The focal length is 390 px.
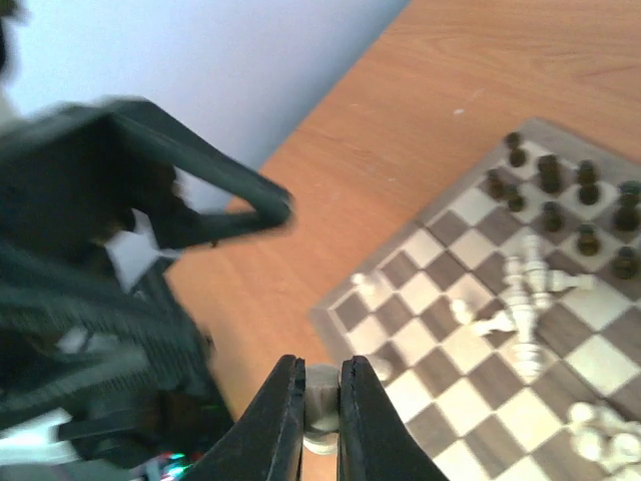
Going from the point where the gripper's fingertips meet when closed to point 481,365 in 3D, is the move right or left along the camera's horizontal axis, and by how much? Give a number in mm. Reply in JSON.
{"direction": "right", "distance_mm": 118}

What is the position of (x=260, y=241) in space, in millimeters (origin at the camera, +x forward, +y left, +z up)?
(524, 79, -3)

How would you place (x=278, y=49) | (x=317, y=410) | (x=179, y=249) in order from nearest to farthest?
(x=317, y=410), (x=179, y=249), (x=278, y=49)

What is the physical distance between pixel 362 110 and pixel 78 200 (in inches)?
17.71

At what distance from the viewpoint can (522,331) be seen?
0.27 metres

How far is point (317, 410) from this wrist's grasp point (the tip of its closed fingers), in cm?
1.1

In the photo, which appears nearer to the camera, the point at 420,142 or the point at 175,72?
the point at 420,142

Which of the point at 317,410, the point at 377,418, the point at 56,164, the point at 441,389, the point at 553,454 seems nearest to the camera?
the point at 377,418

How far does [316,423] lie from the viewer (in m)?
0.09

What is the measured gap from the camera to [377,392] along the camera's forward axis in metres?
0.07

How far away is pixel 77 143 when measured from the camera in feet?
0.45

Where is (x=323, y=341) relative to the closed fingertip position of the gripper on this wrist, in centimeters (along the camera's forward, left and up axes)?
(27.7, -0.1, -6.5)

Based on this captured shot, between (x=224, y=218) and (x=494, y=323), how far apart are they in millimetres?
219

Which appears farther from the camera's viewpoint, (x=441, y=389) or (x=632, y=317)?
(x=441, y=389)

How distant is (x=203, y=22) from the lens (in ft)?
1.69

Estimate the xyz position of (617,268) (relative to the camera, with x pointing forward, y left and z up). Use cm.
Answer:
(26.3, -20.2, -2.0)

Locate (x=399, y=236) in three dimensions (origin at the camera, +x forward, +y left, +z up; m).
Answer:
(0.379, -0.076, 0.002)

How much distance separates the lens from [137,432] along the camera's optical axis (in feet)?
1.08

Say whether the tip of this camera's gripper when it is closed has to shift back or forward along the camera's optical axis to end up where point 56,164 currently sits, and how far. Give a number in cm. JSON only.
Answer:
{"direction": "forward", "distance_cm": 3.5}

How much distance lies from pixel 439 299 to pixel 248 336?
0.762 ft

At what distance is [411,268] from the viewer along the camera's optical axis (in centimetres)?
35.7

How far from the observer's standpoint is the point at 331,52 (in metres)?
0.63

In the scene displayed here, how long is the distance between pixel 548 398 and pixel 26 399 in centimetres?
28.4

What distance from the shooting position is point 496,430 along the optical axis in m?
0.27

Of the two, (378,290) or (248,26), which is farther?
(248,26)

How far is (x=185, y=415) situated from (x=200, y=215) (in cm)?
29.9

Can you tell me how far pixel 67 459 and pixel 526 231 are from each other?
1.397 ft
